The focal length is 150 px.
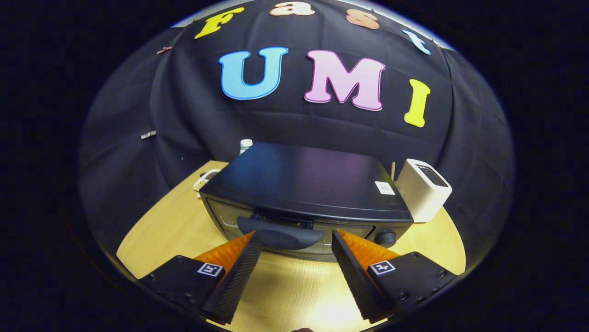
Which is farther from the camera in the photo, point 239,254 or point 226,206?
point 226,206

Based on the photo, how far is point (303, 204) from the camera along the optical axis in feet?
0.642

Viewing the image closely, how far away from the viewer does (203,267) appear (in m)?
0.061

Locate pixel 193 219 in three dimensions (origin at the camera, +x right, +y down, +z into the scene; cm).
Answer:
(-30.0, 15.5, 33.7)

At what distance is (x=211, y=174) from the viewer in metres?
0.541

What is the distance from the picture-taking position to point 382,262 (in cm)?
6.7

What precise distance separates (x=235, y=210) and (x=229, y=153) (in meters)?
0.592

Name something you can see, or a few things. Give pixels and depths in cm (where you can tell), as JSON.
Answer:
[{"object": "worktop", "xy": [175, 226]}, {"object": "shut toaster oven", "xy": [308, 184], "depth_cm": 23.6}]

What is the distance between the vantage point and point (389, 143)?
667 millimetres

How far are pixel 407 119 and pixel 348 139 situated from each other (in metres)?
0.367

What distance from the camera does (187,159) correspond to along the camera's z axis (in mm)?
654

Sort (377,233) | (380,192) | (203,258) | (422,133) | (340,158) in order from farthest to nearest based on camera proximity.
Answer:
(422,133), (340,158), (380,192), (377,233), (203,258)

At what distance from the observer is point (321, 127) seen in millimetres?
647

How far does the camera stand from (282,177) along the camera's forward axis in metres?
0.249

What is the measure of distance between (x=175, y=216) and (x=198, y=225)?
10.9 cm

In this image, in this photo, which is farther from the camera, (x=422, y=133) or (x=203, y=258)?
(x=422, y=133)

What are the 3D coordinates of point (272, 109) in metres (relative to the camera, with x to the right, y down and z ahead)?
(-0.114, -0.318, 0.607)

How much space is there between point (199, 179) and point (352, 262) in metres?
0.598
